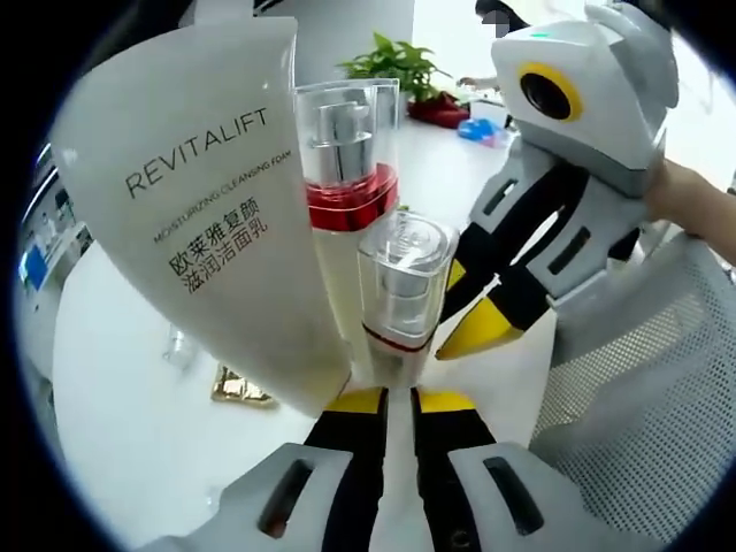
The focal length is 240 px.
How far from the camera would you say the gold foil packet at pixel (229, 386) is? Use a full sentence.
The gold foil packet at pixel (229, 386) sits 145 mm from the camera.
